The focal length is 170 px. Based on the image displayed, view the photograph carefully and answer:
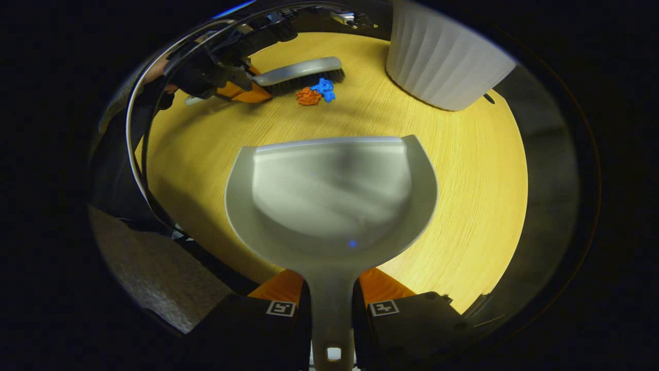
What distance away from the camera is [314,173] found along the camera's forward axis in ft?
0.602

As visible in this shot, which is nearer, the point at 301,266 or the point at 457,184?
the point at 301,266

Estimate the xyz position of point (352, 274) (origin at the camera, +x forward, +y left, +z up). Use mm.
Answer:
(106, -17, -71)

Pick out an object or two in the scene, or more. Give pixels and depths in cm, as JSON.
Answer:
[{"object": "dustpan", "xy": [330, 196], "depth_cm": 17.8}]

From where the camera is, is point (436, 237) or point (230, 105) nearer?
point (436, 237)

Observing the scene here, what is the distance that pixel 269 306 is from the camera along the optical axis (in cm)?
6.2

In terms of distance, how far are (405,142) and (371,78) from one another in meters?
0.173

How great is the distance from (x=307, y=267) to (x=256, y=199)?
4.26 inches

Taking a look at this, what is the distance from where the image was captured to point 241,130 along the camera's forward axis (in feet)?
0.727

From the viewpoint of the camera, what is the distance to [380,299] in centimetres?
7.5

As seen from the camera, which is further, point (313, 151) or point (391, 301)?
point (313, 151)

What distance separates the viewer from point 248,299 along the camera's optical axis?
0.211ft

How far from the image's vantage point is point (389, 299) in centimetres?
7.4

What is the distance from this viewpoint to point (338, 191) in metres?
0.178

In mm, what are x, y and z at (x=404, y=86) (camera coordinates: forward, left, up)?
(201, -123, 192)

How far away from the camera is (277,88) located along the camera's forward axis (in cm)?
22.9

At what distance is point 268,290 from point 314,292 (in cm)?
3.2

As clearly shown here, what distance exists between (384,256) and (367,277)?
0.080 feet
